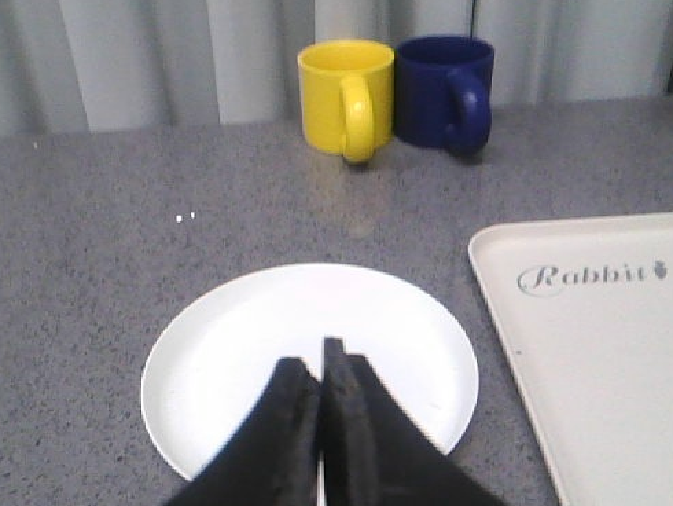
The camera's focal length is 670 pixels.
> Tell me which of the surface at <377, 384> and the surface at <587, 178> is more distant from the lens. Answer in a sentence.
That's the surface at <587, 178>.
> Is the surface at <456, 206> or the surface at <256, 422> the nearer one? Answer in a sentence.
The surface at <256, 422> is nearer the lens.
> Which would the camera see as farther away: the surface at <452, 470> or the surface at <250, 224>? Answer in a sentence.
My answer is the surface at <250, 224>.
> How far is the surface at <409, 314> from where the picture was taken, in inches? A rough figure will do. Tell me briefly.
Close to 17 in.
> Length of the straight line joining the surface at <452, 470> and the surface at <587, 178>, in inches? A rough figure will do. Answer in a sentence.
It comes to 21 in.
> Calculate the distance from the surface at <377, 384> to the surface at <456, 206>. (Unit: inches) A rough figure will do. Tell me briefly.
~18 in
